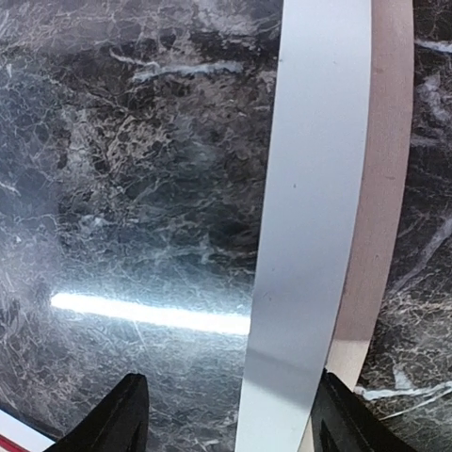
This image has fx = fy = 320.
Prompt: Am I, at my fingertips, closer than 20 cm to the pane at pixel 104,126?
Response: yes

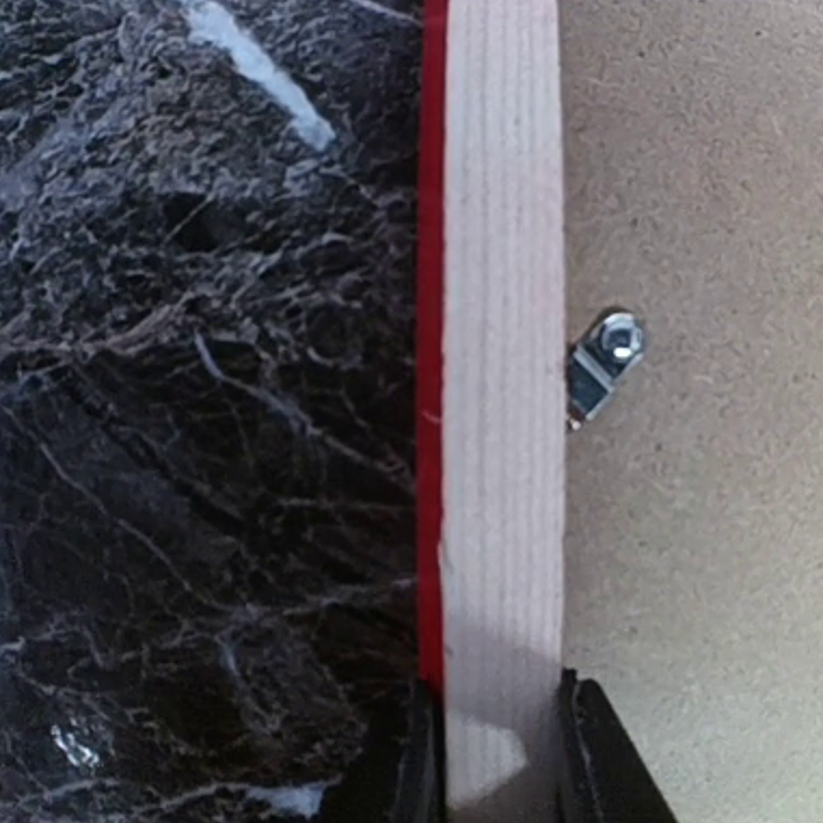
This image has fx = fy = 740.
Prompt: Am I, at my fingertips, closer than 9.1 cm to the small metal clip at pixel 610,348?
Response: yes

